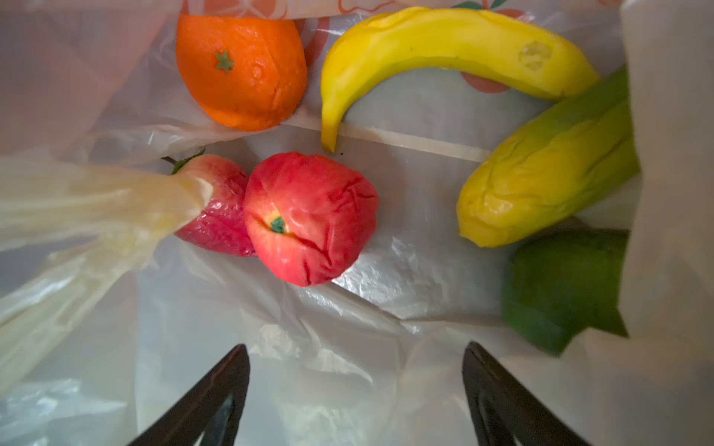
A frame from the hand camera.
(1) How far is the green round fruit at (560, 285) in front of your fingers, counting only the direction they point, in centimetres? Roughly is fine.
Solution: 3
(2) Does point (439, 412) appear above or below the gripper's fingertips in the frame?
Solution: Below
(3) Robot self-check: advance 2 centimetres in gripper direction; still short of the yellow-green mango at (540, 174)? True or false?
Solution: True
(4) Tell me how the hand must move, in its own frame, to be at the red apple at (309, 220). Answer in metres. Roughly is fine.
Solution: 0.02 to the left, then 0.03 up, then 0.04 forward
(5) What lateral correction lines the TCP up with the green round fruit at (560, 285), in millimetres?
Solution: 97 to the right
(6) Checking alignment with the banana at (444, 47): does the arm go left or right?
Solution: right
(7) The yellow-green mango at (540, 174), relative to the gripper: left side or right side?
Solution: right
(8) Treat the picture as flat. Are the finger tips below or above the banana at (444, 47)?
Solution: Below
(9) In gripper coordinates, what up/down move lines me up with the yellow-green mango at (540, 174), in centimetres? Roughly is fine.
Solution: 5 up
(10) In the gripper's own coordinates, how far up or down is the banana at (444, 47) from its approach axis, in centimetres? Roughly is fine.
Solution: 10 up
